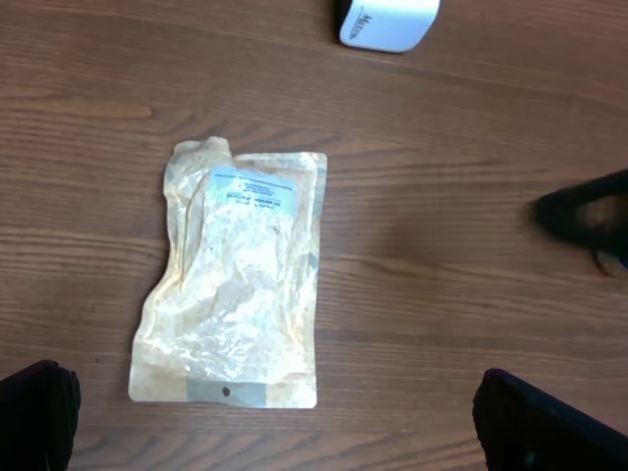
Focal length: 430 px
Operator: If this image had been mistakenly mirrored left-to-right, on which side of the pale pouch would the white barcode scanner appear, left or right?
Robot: left
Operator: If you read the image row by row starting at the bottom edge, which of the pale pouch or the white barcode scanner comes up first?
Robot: the pale pouch
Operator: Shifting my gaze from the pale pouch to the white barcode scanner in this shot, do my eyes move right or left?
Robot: right
